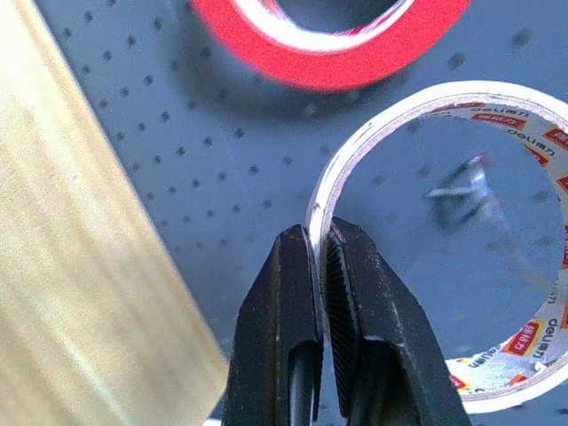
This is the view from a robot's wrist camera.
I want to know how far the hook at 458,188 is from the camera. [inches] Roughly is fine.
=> It's roughly 7 inches from the lens.
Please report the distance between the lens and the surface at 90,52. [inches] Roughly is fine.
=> The camera is 10 inches from the surface at 90,52.
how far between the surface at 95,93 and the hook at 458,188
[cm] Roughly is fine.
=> 26 centimeters
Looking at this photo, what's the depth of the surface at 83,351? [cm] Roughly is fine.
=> It's roughly 23 centimeters from the lens.
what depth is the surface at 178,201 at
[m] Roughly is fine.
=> Somewhere near 0.28 meters.
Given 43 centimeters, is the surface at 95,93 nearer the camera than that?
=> Yes.
